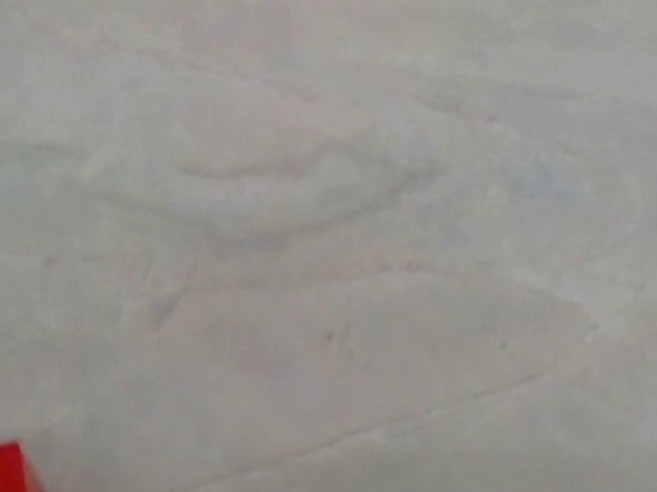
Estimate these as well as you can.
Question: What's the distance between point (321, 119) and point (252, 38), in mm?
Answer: 44 mm.

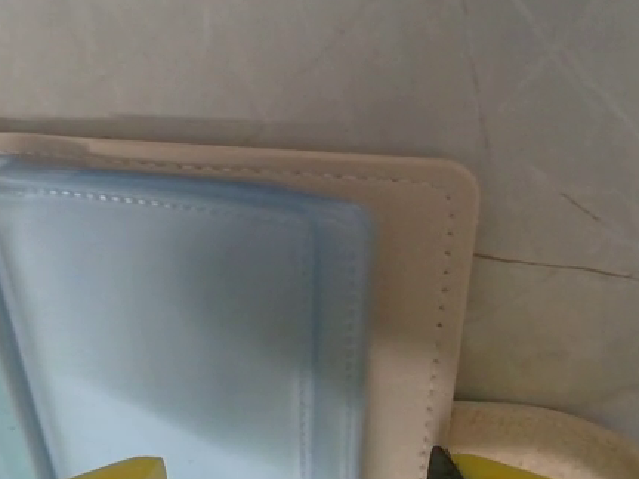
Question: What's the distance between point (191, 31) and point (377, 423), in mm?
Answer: 71 mm.

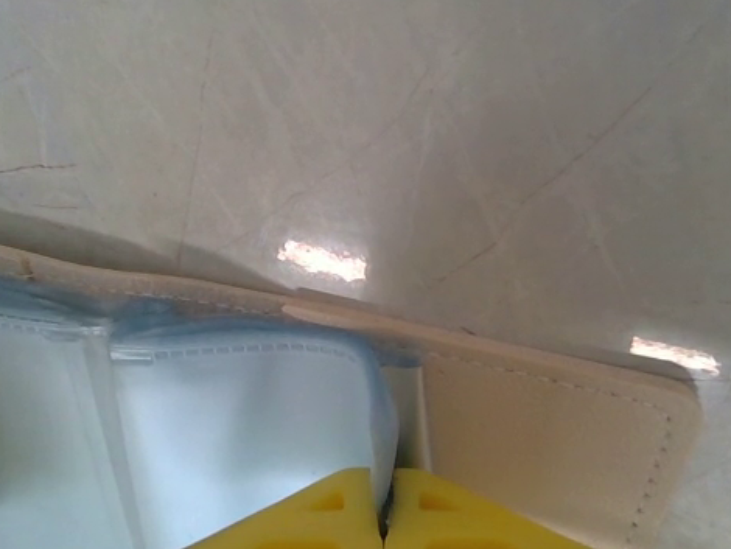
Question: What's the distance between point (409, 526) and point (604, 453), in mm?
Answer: 33 mm.

